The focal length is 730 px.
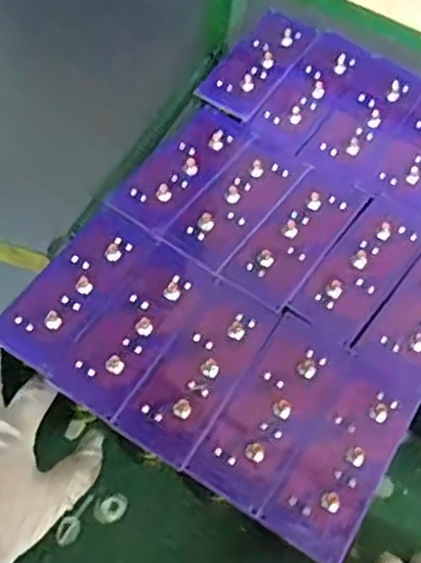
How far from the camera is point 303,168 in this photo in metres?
0.61

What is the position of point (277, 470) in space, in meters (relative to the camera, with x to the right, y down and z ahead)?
(0.042, 0.118, 0.469)

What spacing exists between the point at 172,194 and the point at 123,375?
0.16 m

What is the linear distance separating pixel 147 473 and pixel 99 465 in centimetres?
4.0

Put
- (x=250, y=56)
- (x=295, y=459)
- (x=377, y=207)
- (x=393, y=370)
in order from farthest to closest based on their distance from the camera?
(x=250, y=56) → (x=377, y=207) → (x=393, y=370) → (x=295, y=459)

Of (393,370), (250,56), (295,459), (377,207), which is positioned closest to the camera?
(295,459)

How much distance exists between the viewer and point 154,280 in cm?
53.4

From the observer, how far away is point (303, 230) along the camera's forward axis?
22.63 inches

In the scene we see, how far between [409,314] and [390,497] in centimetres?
12.9

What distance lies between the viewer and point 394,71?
0.67m

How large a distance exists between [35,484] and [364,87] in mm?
434

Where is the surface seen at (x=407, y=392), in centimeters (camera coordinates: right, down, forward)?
(13.4, 7.5, 51.3)

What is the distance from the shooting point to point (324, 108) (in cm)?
64.0

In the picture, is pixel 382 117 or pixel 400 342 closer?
pixel 400 342

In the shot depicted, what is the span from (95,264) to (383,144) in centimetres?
26.9

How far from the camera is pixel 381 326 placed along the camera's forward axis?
0.54 meters

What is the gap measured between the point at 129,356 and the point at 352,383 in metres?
0.15

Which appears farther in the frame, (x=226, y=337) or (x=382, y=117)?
(x=382, y=117)

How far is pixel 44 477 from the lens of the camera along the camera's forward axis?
0.45 m

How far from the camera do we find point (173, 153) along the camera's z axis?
1.965ft

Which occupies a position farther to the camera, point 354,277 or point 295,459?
point 354,277

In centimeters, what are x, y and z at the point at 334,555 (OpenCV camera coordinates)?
(7.4, 16.4, 45.0)

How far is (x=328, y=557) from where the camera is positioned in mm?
449
